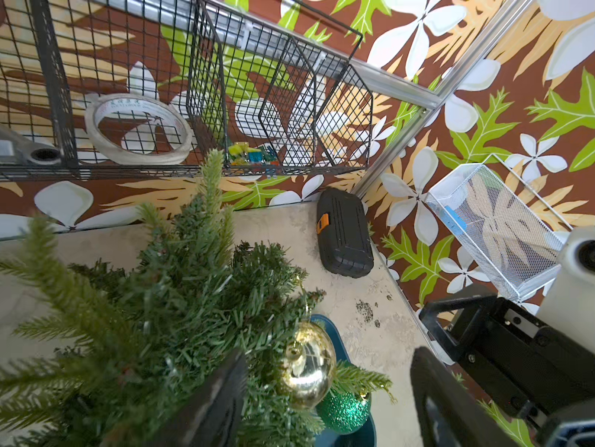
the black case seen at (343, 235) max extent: 0.250m.
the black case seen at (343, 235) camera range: 0.667m.
